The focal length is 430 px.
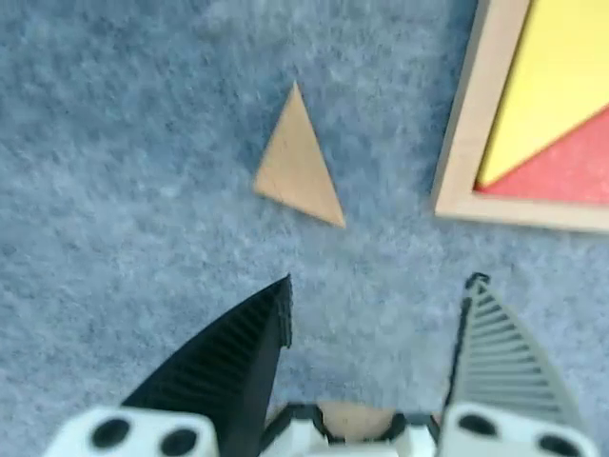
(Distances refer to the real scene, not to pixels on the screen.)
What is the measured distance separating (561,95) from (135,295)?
0.16m

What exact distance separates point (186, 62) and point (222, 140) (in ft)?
0.08

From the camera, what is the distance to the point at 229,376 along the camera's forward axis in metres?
0.09

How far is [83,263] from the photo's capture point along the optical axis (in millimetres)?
166

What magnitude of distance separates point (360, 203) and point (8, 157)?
12.0 cm

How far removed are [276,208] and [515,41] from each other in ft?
0.28

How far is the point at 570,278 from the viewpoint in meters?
0.16

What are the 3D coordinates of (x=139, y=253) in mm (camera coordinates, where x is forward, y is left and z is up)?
(162, 62, -9)

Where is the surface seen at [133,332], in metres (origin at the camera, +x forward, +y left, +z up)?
(0.183, 0.072, -0.044)

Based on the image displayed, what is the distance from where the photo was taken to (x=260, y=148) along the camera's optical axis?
139 mm

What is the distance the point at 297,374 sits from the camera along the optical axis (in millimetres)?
192

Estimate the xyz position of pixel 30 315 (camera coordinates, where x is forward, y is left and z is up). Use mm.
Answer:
(181, 115, -36)

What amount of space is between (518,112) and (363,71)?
0.04 meters

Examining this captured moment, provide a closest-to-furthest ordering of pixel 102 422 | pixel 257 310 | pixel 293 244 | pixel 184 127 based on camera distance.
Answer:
pixel 102 422 → pixel 257 310 → pixel 184 127 → pixel 293 244

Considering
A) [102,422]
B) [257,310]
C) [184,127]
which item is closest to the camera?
[102,422]

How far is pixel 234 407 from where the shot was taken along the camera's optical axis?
84 mm

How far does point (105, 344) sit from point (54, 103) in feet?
0.34

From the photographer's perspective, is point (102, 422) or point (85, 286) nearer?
point (102, 422)

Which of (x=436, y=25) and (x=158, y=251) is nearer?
(x=436, y=25)

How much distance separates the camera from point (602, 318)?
16.5 cm

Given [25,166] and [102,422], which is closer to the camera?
[102,422]

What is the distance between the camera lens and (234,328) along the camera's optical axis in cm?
10.6

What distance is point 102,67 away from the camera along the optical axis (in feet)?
0.42
